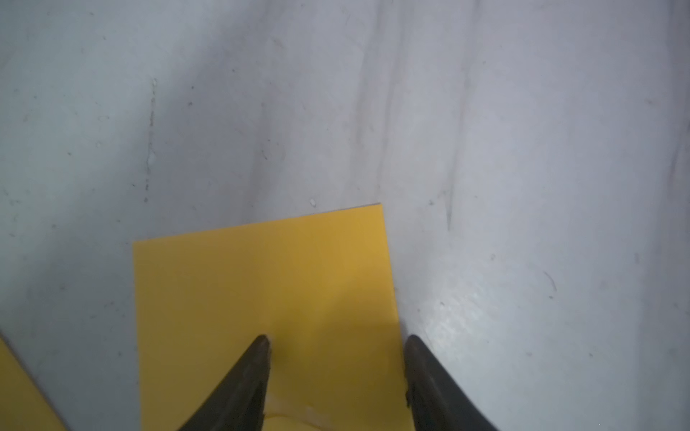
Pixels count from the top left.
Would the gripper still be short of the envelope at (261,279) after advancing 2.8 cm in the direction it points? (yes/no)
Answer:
no
